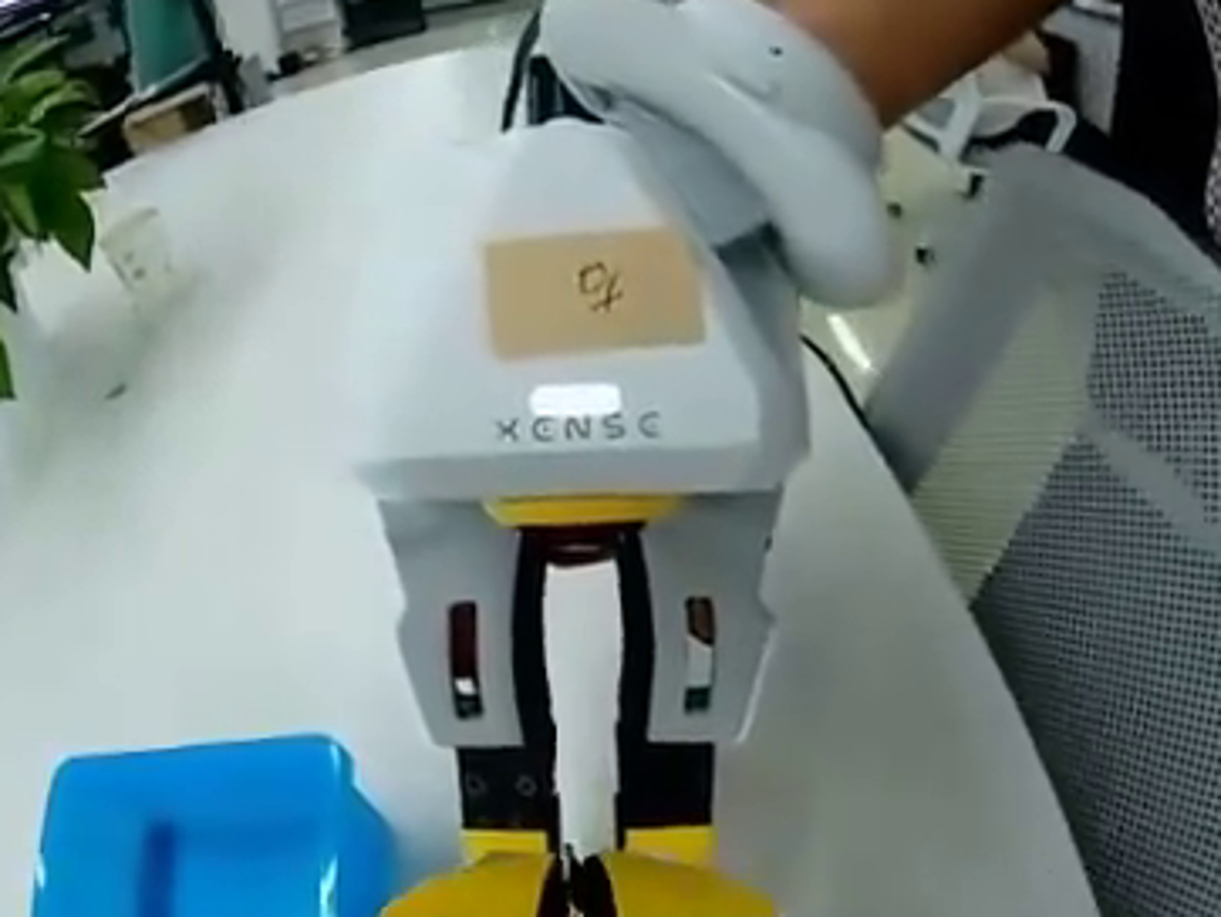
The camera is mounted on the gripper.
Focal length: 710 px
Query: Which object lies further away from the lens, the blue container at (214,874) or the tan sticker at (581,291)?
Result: The blue container.
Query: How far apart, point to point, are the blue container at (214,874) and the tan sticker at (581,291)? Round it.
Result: 10 inches.
